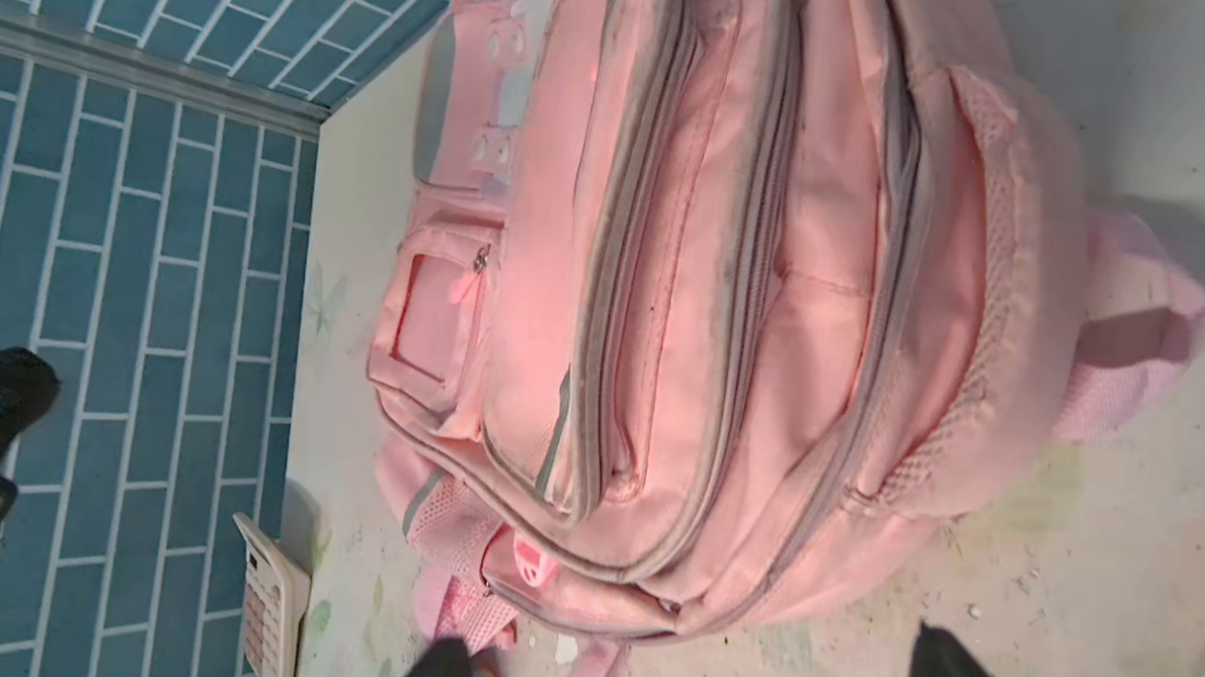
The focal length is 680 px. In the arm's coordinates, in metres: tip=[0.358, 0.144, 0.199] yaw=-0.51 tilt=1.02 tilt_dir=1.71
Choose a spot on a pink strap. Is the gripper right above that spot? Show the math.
Pink strap: pixel (592, 668)
Where the gripper would land: (1072, 563)
Offset right in the picture ≈ -0.244 m
Offset up in the picture ≈ -0.064 m
Picture right, in the arm's axes = (cos(yaw), sin(yaw)) = (cos(-0.51), sin(-0.51)) = (0.873, -0.488)
Picture up, in the arm's axes = (-sin(yaw), cos(yaw)) = (0.488, 0.873)
Move = offset right × picture right + offset up × picture up = -0.244 × (0.873, -0.488) + (-0.064) × (0.488, 0.873) = (-0.244, 0.063) m
Target = tip + move = (0.358, 0.144) + (-0.244, 0.063) = (0.114, 0.207) m
Distance to move = √((-0.244)² + 0.063²) = 0.252 m
Lined up (within 0.02 m)? 0.252 ≥ 0.02, so no
